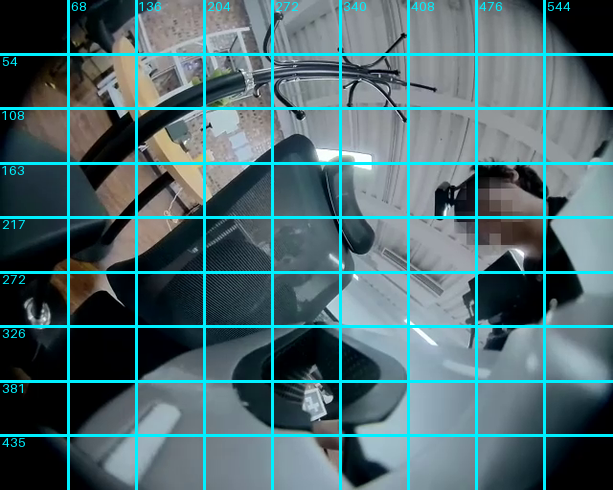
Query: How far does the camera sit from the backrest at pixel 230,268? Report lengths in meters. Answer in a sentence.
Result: The camera sees the backrest at pixel 230,268 at a depth of 0.24 m.
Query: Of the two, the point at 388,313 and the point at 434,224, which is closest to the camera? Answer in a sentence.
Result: Weighing the point at 388,313 against the point at 434,224 for camera distance, the nearer is the point at 434,224.
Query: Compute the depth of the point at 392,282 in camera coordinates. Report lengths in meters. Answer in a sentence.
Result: Measured from the camera, the point at 392,282 is 2.56 m away.
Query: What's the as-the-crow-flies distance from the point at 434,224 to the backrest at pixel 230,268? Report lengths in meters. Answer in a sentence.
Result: The point at 434,224 and the backrest at pixel 230,268 are 2.28 m apart.
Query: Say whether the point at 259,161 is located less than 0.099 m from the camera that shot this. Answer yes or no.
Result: no
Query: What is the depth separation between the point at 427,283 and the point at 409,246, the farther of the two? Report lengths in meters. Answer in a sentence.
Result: From the viewpoint, the point at 409,246 is farther than the point at 427,283 by approximately 0.28 m.
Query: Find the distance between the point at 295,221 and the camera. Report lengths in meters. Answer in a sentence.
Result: The estimated depth of the point at 295,221 from the camera is 0.32 m.
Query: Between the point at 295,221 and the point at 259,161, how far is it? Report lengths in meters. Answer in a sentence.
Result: The 3D distance between the point at 259,161 and the point at 295,221 comes to 0.15 m.
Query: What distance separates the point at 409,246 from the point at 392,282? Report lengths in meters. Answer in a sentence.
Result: The 3D distance between the point at 409,246 and the point at 392,282 comes to 0.82 m.
